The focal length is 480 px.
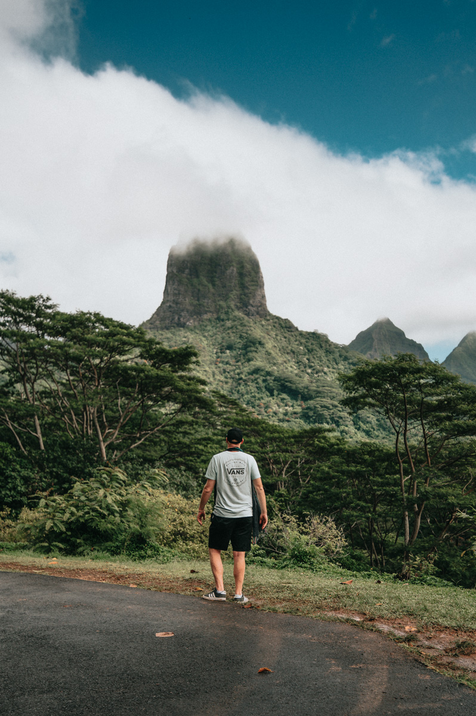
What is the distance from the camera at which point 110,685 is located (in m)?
2.66

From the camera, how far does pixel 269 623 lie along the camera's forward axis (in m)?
3.96

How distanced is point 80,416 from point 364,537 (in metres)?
16.3

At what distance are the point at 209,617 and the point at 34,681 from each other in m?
1.73

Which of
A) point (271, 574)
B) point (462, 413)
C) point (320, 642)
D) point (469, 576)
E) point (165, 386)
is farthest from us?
point (165, 386)

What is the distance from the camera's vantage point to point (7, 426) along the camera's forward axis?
2212cm

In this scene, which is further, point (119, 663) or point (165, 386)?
point (165, 386)

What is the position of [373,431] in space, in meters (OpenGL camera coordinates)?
(17.06, -9.30, -60.22)

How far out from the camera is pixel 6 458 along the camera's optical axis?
1923 cm

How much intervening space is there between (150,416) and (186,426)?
2.10 meters

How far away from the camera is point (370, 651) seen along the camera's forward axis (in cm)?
336

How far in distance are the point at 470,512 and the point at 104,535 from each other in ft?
47.1

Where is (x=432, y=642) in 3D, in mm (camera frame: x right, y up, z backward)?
(1466, -2147, -3602)

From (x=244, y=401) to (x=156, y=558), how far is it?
60471 mm

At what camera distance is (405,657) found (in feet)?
10.7

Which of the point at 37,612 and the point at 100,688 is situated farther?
the point at 37,612

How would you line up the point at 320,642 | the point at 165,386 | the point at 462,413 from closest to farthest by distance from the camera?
the point at 320,642, the point at 462,413, the point at 165,386

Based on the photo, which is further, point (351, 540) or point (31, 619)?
point (351, 540)

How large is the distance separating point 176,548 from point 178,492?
48.1 ft

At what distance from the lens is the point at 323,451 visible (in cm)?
2545

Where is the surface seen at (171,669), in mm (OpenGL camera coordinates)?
(-405, -1896, -2906)

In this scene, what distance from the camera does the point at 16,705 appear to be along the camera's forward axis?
2.38 meters

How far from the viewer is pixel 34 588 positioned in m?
5.14
